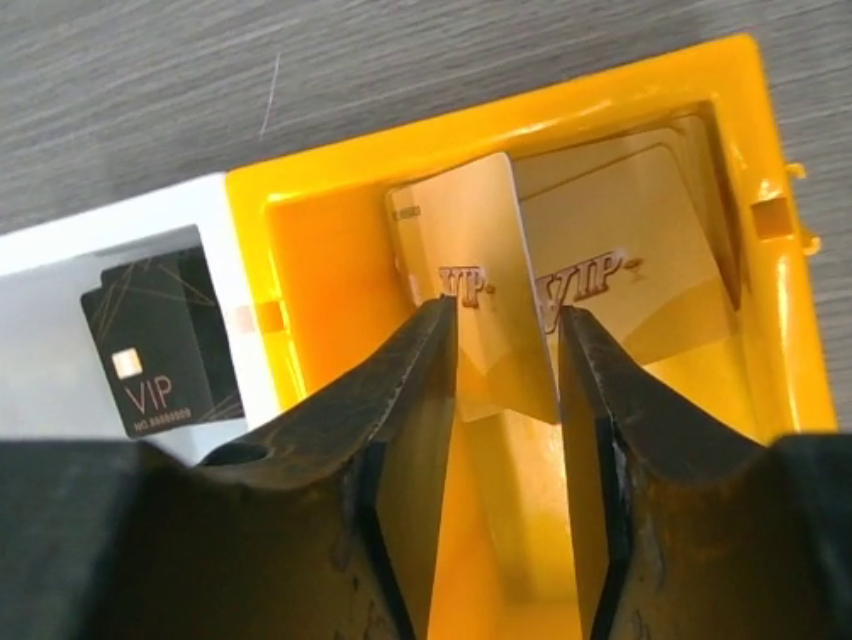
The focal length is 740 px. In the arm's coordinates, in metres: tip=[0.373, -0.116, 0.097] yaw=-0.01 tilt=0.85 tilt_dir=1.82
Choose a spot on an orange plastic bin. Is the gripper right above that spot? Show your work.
Orange plastic bin: at (759, 148)
Going straight down, the gripper lands at: (558, 284)
Gap right in the picture ≈ 0.050 m
Gap up in the picture ≈ 0.033 m
Picture right, in the arm's axes = (cos(yaw), sin(yaw)) = (cos(-0.01), sin(-0.01)) = (1.000, -0.010)
Picture up, in the arm's axes = (-sin(yaw), cos(yaw)) = (0.010, 1.000)
Move = gap right × picture right + gap up × picture up = 0.050 × (1.000, -0.010) + 0.033 × (0.010, 1.000) = (0.050, 0.033) m
Goal = tip + move = (0.373, -0.116) + (0.050, 0.033) = (0.423, -0.083) m
Distance to move = √(0.050² + 0.033²) = 0.060 m
Lined up (within 0.02 m)? 0.060 ≥ 0.02, so no
